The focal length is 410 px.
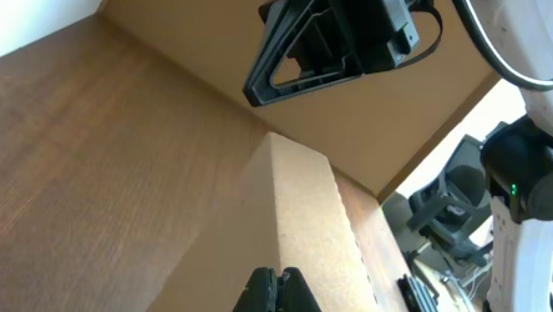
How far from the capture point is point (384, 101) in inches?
38.30

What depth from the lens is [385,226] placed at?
0.949m

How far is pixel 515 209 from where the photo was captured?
16.48 inches

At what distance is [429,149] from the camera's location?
3.396 feet

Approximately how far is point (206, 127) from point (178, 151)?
12.9 centimetres

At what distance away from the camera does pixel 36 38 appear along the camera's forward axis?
0.609 meters

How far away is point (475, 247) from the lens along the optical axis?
8.809 feet

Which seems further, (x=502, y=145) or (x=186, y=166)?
(x=186, y=166)

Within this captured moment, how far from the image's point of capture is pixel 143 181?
517 millimetres

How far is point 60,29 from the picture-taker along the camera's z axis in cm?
68.6

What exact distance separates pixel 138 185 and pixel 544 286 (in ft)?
1.660

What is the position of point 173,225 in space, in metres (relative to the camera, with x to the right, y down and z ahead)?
(-0.123, 0.083, 0.491)

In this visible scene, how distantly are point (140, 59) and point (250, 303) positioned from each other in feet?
2.617

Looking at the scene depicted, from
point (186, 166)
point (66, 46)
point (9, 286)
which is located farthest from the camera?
point (66, 46)

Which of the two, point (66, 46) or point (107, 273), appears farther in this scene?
point (66, 46)

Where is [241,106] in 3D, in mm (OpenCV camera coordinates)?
(-82, -115, 942)

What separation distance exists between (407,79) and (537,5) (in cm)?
64.6

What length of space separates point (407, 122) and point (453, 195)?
1802 millimetres

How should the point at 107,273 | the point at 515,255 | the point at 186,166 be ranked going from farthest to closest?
the point at 186,166, the point at 515,255, the point at 107,273

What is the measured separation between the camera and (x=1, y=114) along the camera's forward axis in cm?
45.3

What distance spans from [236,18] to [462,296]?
278.6 centimetres

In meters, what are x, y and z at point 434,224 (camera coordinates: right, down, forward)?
(1.054, 0.453, 2.700)

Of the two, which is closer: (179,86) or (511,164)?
(511,164)
